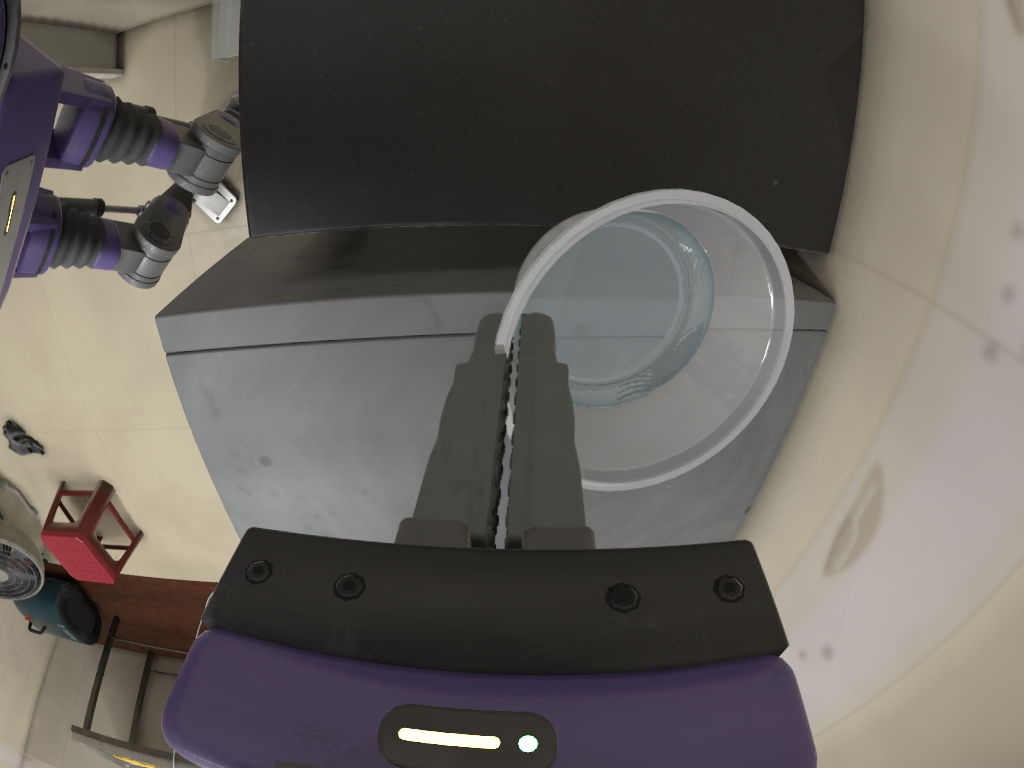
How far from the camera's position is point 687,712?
39mm

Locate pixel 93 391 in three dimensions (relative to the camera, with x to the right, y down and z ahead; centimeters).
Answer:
(-136.1, 2.4, 105.8)

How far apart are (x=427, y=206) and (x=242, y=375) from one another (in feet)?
0.45

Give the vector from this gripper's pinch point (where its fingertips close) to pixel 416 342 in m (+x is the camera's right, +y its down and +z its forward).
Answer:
(-0.053, -0.004, 0.073)

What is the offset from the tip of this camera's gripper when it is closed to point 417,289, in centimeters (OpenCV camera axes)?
(-5.1, -3.1, 6.4)

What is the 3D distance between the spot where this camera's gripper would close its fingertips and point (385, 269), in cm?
12.9

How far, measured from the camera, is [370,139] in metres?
0.20

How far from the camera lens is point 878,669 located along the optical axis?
0.22 metres

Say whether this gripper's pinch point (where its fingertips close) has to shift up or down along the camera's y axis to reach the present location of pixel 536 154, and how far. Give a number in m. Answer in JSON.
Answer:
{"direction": "up", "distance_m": 0.100}

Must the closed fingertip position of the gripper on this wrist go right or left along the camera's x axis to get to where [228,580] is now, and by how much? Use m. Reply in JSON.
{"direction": "left", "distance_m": 0.044}

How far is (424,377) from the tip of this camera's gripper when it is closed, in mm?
100

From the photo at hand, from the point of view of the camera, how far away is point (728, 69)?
0.664ft

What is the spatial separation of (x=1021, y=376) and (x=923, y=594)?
0.15 metres

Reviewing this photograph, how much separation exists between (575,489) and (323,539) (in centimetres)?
4.7

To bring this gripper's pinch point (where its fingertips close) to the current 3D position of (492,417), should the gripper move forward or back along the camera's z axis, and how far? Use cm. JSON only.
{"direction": "back", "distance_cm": 5.9}

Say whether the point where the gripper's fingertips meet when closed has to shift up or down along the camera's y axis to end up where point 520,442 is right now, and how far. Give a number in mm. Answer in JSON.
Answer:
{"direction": "down", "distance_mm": 31}

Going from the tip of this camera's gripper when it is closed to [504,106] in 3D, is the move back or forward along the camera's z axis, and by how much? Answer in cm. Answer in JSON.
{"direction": "forward", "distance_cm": 3.4}

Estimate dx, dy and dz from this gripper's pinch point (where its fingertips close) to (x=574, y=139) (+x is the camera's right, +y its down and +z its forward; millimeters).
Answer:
(31, -110, 49)

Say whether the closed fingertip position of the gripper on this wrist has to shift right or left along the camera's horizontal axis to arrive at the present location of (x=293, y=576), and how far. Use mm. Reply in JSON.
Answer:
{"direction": "left", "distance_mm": 33}

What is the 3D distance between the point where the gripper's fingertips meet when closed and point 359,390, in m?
0.12
